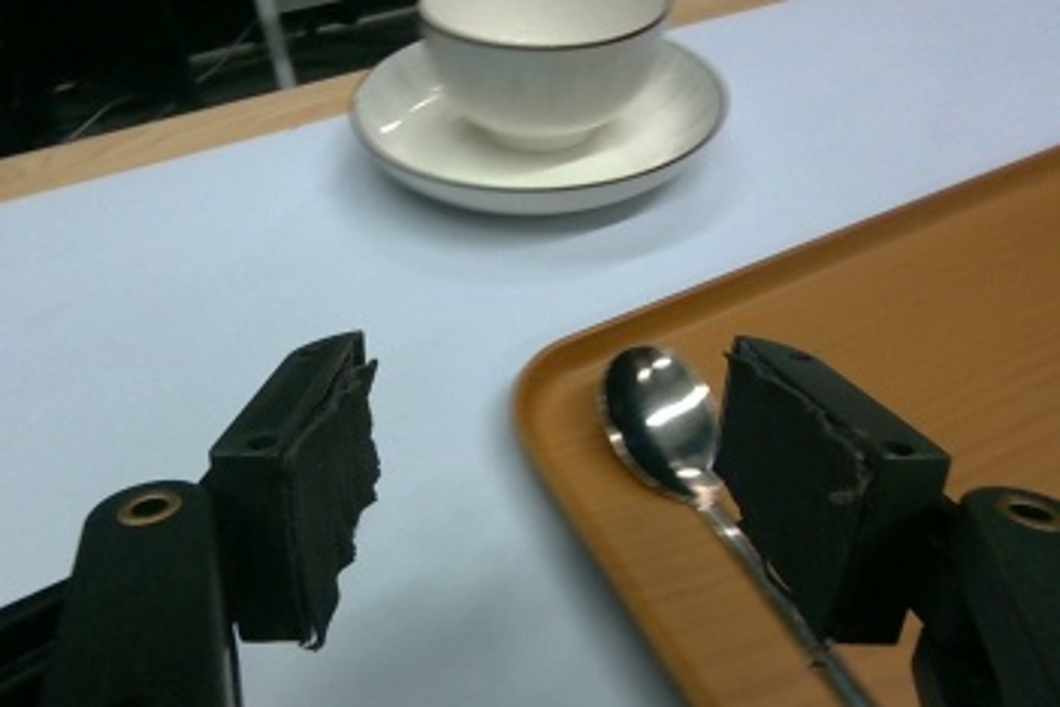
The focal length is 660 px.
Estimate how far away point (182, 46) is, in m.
1.464
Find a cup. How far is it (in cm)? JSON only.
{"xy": [542, 61], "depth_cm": 26.3}
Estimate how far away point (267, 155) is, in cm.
35.4
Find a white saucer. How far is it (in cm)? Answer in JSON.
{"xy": [436, 152], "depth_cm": 32.7}
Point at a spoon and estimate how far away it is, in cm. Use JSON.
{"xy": [656, 400], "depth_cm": 20.7}
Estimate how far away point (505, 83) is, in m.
0.274
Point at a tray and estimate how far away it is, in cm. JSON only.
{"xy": [955, 300], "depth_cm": 25.1}
